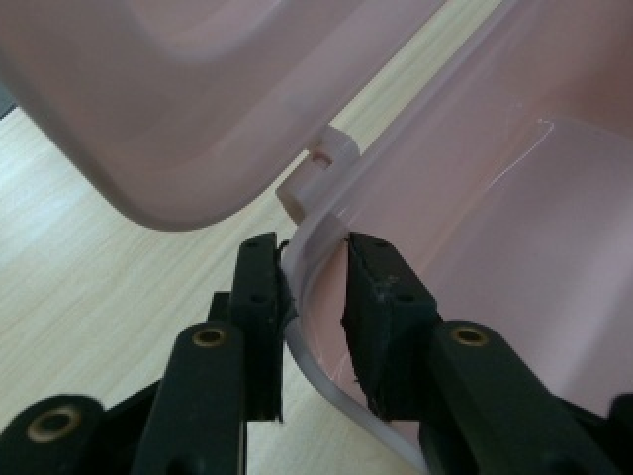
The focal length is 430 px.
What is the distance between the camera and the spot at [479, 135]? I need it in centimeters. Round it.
19 cm

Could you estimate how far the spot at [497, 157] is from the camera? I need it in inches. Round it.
9 in

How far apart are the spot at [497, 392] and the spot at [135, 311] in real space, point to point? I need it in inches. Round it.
8 in

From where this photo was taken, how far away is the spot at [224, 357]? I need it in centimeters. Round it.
6 cm

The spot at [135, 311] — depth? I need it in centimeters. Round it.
22 cm

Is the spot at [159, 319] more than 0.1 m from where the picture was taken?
yes

